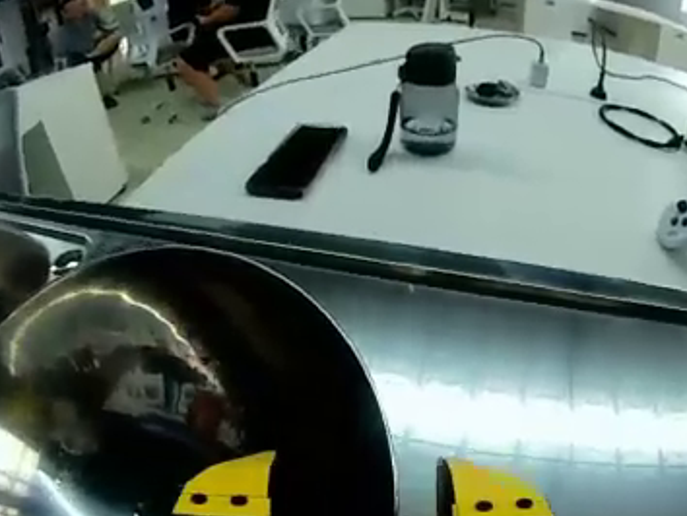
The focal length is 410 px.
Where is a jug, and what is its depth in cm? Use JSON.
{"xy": [427, 103], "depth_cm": 44.9}
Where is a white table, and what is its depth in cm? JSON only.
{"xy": [505, 181], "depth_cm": 44.7}
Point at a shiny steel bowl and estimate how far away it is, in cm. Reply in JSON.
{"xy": [146, 433], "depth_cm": 15.2}
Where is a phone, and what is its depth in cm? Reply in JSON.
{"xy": [295, 160], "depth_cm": 48.2}
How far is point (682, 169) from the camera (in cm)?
47.9
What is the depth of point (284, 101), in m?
0.66
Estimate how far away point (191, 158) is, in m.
0.53
